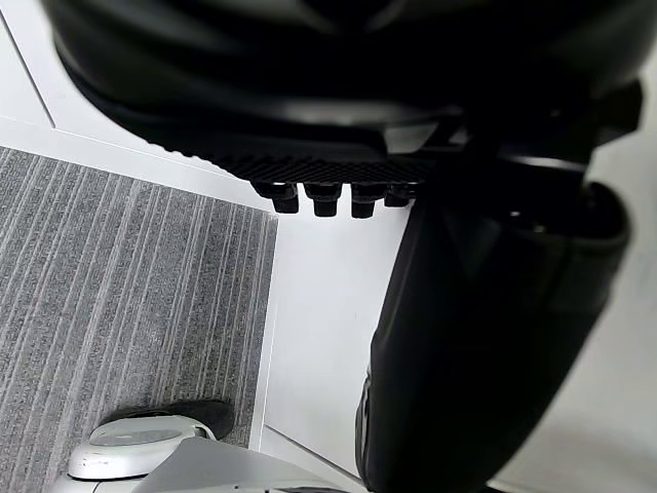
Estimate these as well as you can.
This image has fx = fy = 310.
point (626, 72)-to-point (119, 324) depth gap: 468 mm
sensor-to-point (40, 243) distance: 490 mm
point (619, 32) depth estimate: 39 mm
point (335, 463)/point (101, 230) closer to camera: point (335, 463)
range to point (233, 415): 545 mm
